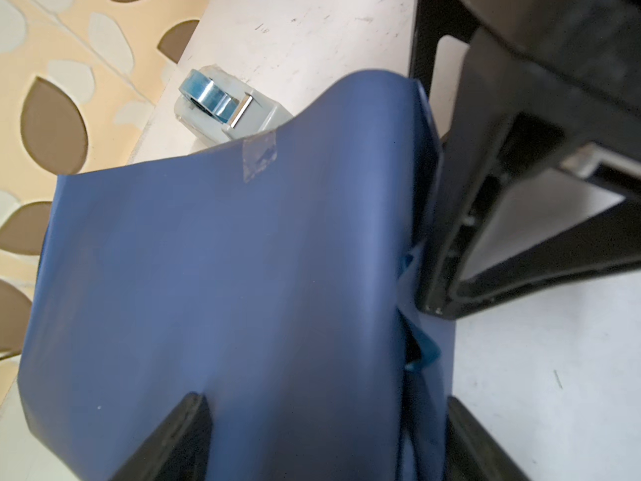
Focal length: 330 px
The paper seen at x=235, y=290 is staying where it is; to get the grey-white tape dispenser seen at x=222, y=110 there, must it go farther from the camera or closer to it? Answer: closer
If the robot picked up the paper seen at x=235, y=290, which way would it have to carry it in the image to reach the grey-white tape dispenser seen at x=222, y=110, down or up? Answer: up
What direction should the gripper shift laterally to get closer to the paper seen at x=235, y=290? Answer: left
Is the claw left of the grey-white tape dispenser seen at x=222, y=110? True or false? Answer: False.
